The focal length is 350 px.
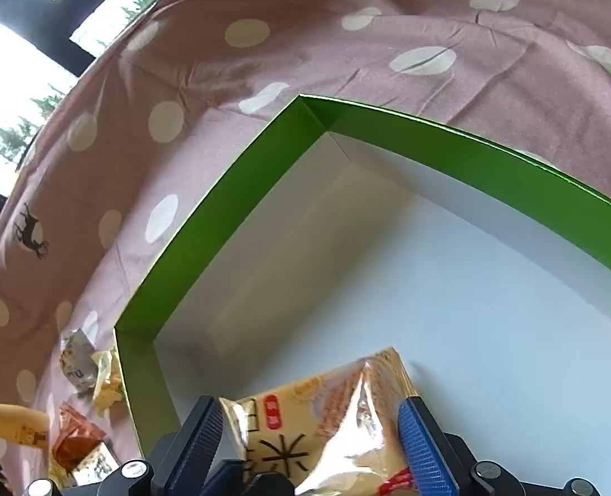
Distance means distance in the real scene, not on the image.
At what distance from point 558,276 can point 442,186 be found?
7.3cm

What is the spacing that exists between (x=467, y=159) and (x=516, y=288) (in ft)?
0.217

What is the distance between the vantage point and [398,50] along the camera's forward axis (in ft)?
1.051

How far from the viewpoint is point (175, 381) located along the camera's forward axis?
0.674 feet

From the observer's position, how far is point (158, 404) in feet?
0.564

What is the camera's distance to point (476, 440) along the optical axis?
118 millimetres

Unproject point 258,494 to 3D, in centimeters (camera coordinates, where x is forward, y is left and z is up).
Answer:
(7.9, 1.4, -6.9)

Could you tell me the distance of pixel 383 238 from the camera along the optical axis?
0.661 feet

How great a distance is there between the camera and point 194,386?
21.4 centimetres

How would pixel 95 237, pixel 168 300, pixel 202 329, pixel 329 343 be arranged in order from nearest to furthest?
pixel 329 343 < pixel 168 300 < pixel 202 329 < pixel 95 237

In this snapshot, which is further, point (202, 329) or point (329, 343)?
point (202, 329)

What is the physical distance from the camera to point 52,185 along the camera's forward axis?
0.482 meters

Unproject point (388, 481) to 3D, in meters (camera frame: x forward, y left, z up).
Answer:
(0.087, -0.026, -0.071)

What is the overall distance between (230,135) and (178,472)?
37.9 cm

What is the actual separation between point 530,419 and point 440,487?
79 millimetres

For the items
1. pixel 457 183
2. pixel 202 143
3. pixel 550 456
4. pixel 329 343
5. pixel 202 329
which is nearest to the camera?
pixel 550 456

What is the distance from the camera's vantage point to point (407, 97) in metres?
0.268

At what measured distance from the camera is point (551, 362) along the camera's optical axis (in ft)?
0.380

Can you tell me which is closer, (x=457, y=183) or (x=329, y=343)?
(x=457, y=183)

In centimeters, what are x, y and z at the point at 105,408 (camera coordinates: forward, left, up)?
(28.8, 21.2, -15.7)

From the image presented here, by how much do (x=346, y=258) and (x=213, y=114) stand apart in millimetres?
344

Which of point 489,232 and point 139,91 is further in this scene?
point 139,91

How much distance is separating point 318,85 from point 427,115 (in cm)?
14.8
